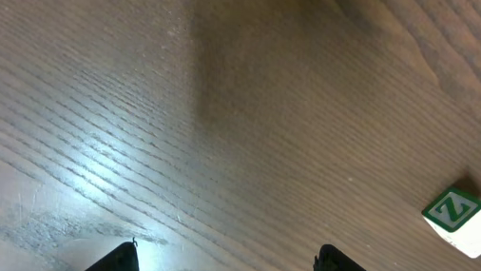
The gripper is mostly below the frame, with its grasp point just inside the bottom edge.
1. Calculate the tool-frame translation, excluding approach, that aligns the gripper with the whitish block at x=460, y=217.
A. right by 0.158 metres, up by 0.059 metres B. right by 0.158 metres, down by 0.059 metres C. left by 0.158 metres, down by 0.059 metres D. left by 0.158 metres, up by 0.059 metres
B
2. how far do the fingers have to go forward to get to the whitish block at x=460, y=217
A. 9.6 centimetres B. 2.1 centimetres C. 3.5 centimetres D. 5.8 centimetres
A
